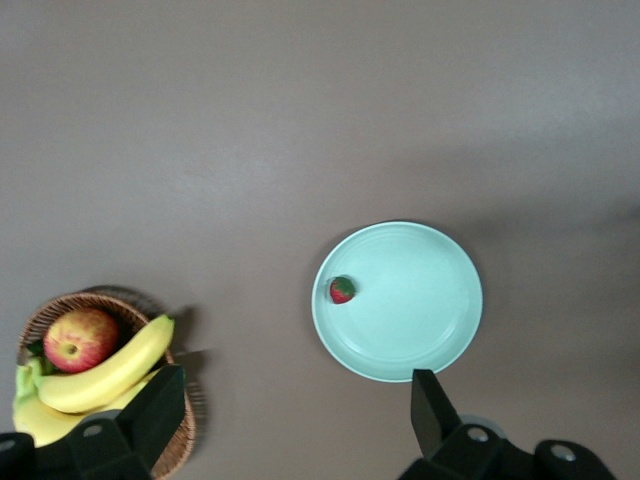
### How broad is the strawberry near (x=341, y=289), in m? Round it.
I'd estimate 0.03 metres.

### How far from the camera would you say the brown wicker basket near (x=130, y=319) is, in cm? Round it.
48 centimetres from the camera.

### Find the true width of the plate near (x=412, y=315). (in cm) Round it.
It measures about 20 centimetres.

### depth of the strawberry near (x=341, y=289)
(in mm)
It's roughly 450 millimetres from the lens.

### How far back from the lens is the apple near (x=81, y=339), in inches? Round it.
I'd say 17 inches.

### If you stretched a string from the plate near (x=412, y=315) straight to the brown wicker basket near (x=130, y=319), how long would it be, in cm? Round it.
I get 35 centimetres.

